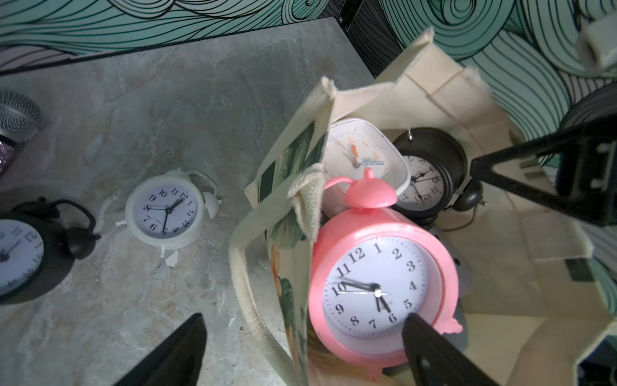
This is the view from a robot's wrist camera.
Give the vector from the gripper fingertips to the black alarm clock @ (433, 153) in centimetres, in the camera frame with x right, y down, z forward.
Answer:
(13.0, -9.1, 12.1)
